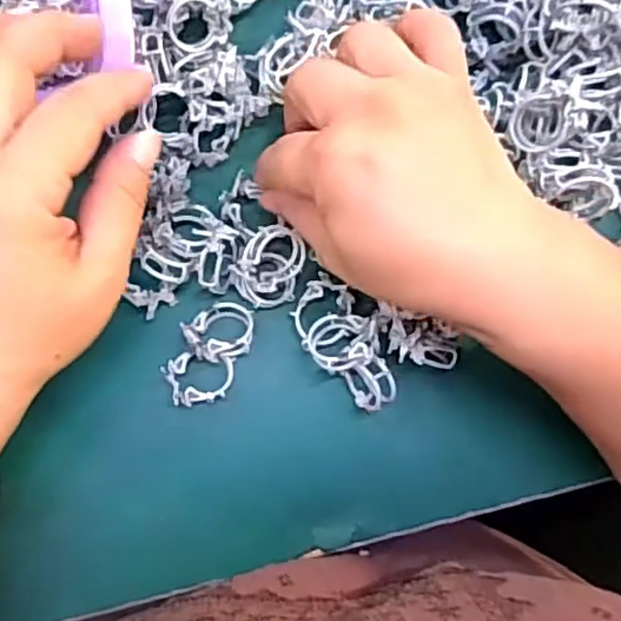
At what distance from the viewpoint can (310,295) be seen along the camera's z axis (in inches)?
12.27

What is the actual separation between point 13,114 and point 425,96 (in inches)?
5.60

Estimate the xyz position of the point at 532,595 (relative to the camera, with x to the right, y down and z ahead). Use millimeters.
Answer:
(76, 100, 248)

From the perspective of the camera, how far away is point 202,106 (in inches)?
11.93

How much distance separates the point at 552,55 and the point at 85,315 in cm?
23.2

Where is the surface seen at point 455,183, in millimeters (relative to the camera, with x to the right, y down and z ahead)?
(46, -42, 244)

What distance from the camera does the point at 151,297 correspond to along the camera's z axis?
29.9 centimetres

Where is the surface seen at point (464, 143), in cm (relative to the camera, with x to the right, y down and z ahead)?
(5.2, -5.8, 25.5)

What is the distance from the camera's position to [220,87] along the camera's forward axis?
0.999 feet

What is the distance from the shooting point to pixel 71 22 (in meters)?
0.23

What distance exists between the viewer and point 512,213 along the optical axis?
0.25 metres

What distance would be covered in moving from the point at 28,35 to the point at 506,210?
0.554 ft

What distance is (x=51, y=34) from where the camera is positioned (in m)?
0.23

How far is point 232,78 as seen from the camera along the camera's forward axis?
12.13 inches

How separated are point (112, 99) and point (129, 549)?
0.655ft

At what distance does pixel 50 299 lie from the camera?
0.702ft

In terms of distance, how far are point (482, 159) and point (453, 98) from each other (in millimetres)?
27
